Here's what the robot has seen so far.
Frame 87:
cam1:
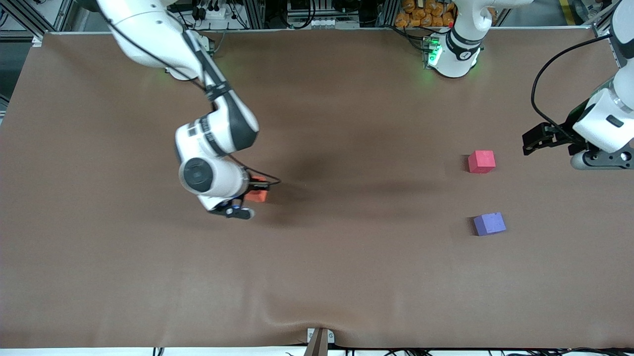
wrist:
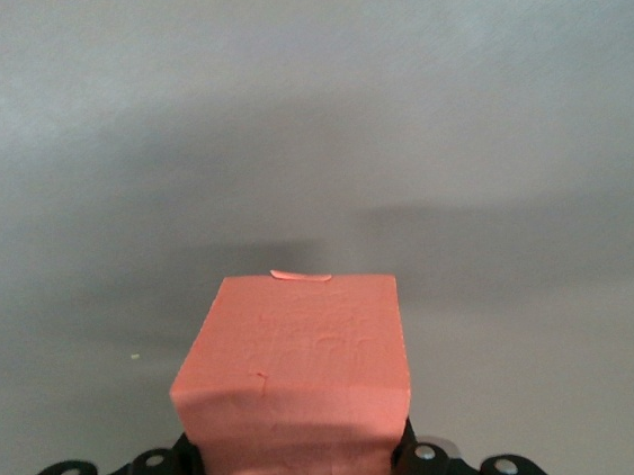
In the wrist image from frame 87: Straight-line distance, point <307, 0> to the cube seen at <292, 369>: 165mm.
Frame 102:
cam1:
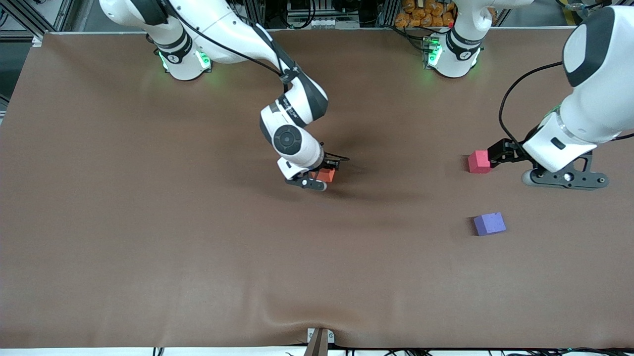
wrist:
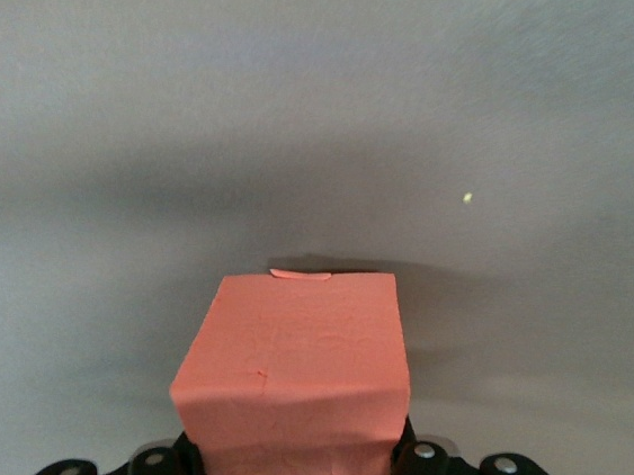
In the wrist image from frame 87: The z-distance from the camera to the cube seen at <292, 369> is 123mm.
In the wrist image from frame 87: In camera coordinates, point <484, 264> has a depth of 238mm.
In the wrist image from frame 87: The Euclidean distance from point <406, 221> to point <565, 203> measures 82mm.
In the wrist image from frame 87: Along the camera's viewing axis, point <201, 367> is 124mm out.
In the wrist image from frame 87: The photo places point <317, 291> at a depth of 159mm.
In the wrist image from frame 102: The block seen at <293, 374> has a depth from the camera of 121mm.
